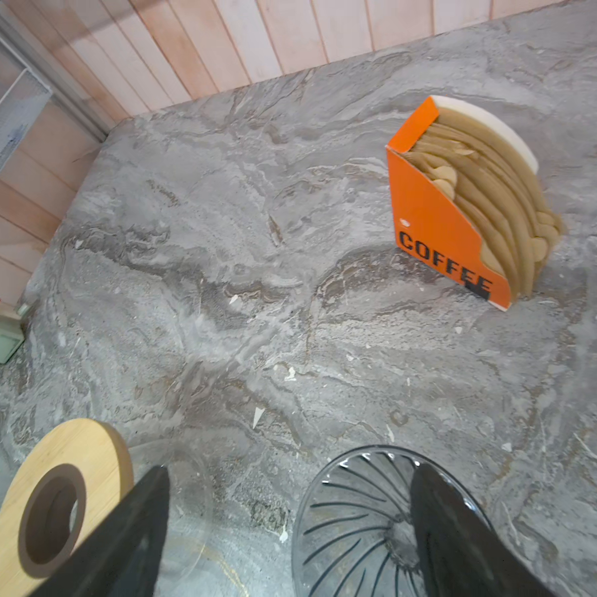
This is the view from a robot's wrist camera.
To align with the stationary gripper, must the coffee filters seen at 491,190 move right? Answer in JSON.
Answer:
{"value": false}
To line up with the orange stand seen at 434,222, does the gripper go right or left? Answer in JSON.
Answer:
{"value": "right"}
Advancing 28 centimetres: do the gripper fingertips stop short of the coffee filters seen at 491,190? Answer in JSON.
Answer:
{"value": false}
